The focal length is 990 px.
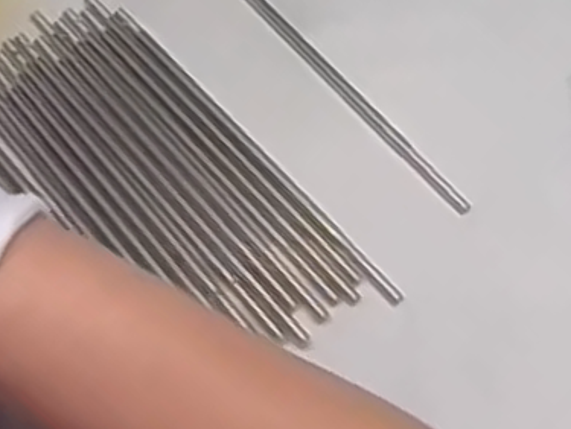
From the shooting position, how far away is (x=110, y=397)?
0.260m

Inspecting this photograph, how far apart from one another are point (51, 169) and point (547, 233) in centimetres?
20.5

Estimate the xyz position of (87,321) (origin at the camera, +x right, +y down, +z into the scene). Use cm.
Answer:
(-4.9, 2.7, 25.0)

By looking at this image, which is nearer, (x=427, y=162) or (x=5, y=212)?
(x=5, y=212)

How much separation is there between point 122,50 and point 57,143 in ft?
0.183

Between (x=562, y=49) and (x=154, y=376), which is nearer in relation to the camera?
(x=154, y=376)

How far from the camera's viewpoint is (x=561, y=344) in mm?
371

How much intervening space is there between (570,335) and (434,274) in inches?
2.21

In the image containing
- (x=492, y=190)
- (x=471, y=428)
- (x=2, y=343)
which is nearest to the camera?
(x=2, y=343)

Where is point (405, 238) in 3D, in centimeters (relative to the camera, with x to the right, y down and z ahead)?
(4.8, 1.0, 39.9)

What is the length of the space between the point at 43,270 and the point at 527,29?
0.915 feet

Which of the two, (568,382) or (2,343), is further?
(568,382)

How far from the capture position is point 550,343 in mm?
372

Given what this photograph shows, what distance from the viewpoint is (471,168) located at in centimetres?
41.4

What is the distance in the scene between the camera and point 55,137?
42.6 centimetres

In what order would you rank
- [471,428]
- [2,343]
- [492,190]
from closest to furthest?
[2,343] → [471,428] → [492,190]

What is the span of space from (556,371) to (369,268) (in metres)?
0.082

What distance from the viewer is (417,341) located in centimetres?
37.3

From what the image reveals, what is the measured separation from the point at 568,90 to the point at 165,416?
0.821 ft

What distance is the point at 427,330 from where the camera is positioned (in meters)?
0.376

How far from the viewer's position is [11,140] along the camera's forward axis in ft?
1.394

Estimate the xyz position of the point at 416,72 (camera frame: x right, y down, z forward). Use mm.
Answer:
(58, -63, 441)

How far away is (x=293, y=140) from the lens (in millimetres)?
427
